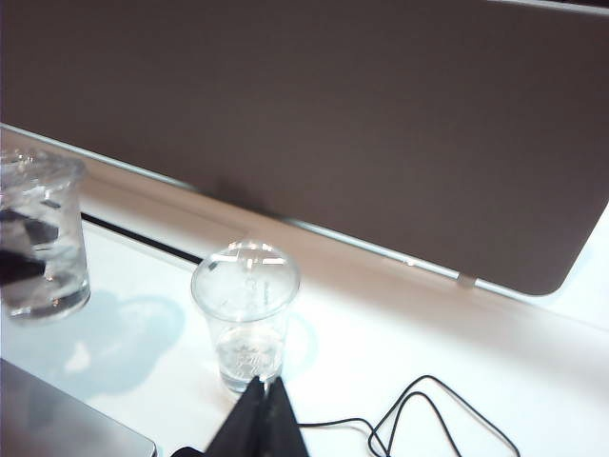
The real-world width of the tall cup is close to eight centimetres.
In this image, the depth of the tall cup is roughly thirty-six centimetres.
